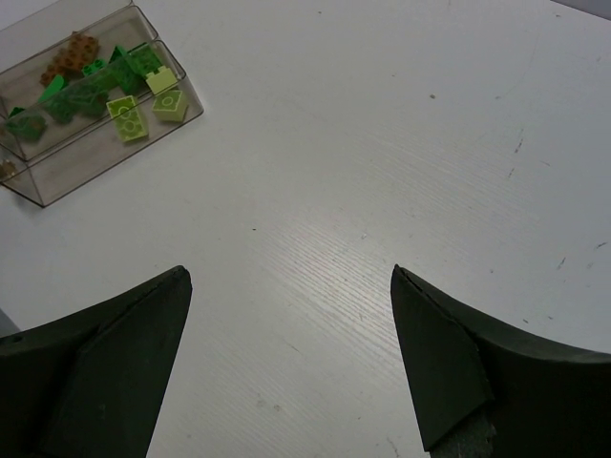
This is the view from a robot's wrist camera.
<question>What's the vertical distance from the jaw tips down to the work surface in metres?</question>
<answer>0.213</answer>
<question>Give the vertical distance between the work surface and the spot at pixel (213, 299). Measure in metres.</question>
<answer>0.000</answer>
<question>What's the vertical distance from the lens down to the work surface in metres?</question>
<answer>0.356</answer>
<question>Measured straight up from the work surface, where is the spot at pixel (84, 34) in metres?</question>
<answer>0.016</answer>
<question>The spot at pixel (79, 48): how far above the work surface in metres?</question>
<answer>0.018</answer>
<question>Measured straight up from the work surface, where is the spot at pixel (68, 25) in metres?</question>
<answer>0.027</answer>
